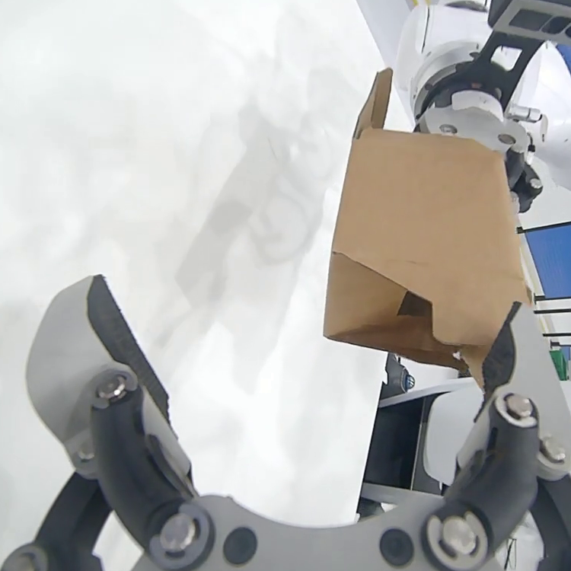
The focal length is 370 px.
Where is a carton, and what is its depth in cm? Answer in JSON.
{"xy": [424, 231], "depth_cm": 15.6}
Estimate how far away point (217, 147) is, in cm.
29.1
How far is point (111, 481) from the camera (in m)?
0.066
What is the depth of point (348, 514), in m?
0.390
